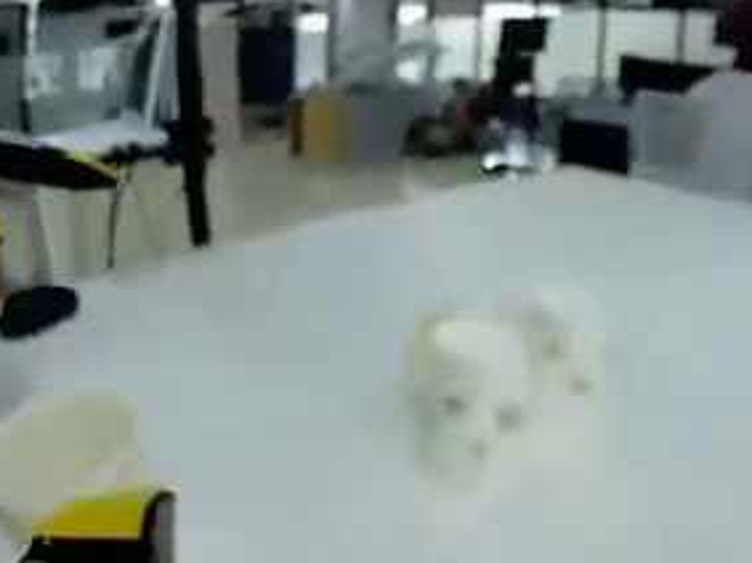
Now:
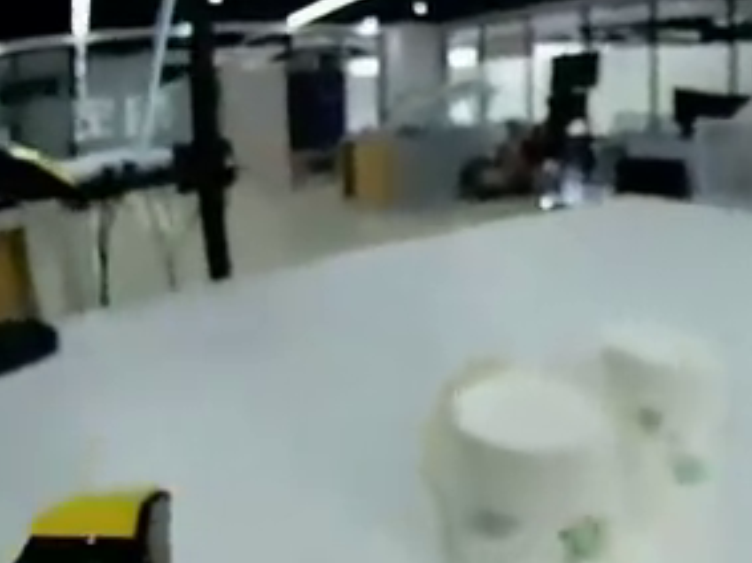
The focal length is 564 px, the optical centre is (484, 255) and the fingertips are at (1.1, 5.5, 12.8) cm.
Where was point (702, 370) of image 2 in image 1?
[640, 345]
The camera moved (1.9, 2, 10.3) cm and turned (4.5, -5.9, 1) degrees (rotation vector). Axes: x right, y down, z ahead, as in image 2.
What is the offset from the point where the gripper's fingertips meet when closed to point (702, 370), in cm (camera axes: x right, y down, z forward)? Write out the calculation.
In image 1: (640, 345)
Lens distortion: too large to triangulate
Depth by eye ≈ 20.3 cm
Right of the camera ≈ 8.4 cm
Down from the camera ≈ 4.4 cm
Offset = (right, down, depth) − fingertips = (8.4, 4.4, 20.3) − (1.1, 5.5, 12.8) = (7.3, -1.1, 7.5) cm
Between the fingers? no
